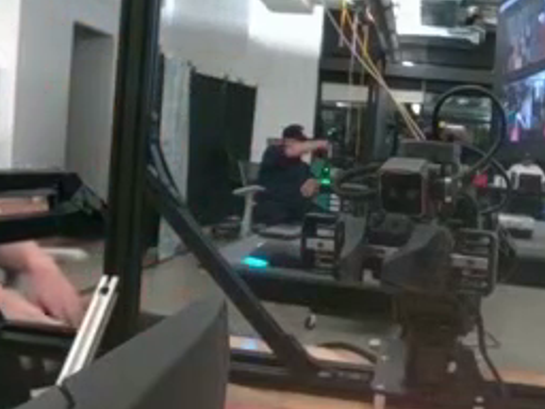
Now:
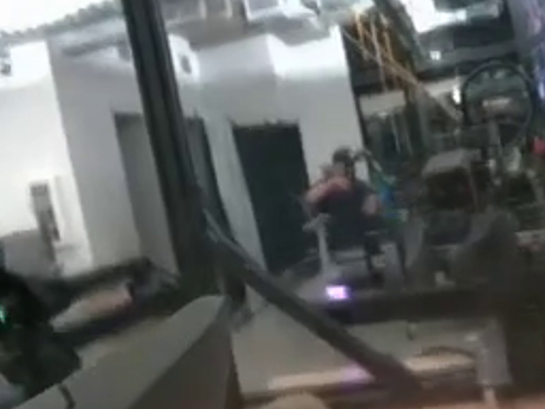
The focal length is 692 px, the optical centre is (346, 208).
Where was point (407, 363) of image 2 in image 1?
[308, 349]
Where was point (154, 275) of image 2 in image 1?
[79, 194]
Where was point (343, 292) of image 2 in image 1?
[263, 265]
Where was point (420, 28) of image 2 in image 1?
[401, 33]
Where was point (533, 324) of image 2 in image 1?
[441, 344]
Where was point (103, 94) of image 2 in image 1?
[69, 0]
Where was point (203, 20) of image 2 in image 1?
out of view
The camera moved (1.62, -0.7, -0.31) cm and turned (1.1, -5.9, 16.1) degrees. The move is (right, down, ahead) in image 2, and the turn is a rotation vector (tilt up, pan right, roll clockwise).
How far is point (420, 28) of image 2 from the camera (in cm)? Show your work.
Same point in image 1: (401, 33)
Lens distortion: small
Without the rotation = (401, 33) rotated by (-1.1, 5.9, -16.1) degrees = (423, 27)
Parallax in x = 423 - 420 = 3 px, too small to triangulate
Depth ~ 491.4 cm
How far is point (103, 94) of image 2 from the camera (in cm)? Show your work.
Same point in image 1: (69, 0)
Lens distortion: small
Without the rotation = (69, 0) rotated by (-1.1, 5.9, -16.1) degrees = (107, 93)
Parallax in x = 107 - 103 = 4 px, too small to triangulate
Depth ~ 482.1 cm
